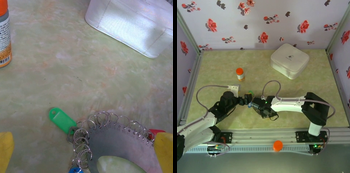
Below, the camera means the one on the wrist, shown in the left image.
1. Quick one: fingertip distance to the keys at pixel (62, 119)?
Options: 6.9 cm | 12.1 cm
12.1 cm
